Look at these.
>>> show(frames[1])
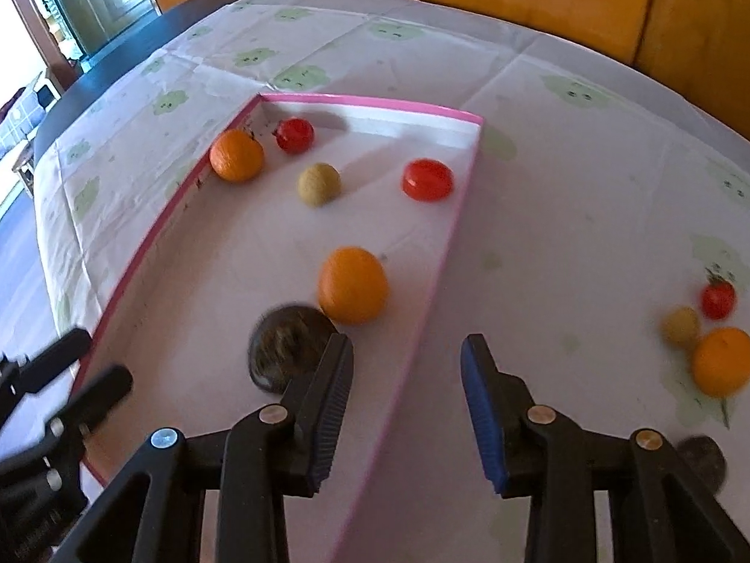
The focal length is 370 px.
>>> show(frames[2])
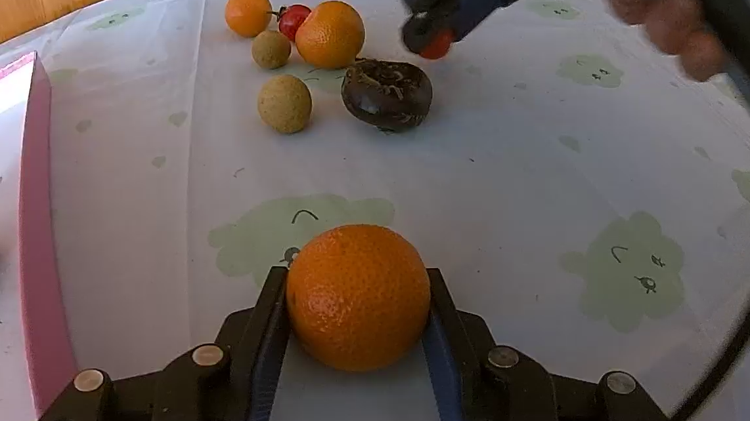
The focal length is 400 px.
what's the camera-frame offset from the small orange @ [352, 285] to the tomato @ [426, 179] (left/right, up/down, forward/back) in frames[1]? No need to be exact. right by 4 cm, up by 6 cm, forward by 4 cm
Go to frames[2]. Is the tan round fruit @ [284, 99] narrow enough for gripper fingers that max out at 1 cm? no
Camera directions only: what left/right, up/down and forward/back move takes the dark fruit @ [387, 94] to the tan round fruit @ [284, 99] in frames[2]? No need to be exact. left by 5 cm, down by 0 cm, forward by 1 cm
